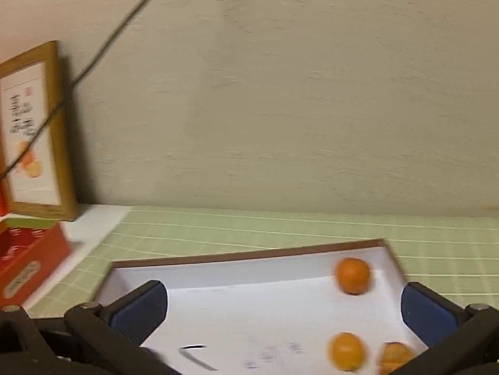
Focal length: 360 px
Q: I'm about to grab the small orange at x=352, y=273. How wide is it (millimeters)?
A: approx. 39 mm
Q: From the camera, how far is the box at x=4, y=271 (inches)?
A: approx. 14.4 in
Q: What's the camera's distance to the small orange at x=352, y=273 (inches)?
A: approx. 14.7 in
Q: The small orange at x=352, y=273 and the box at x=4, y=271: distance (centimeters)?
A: approx. 44.5 cm
